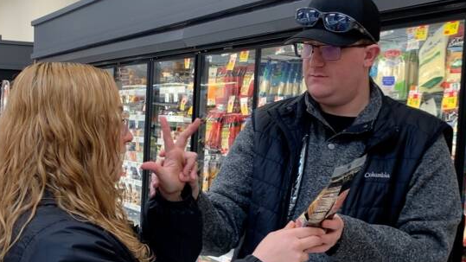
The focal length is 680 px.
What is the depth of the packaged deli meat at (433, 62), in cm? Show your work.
Edges: (438, 27), (433, 90)
Actual size ≈ 24.8 cm
Size in pixels = √((438 - 433)² + (90 - 27)²) = 63 px
Distance from the camera = focal length · actual size / size in pixels = 680 · 24.8 / 63 = 267.7 cm
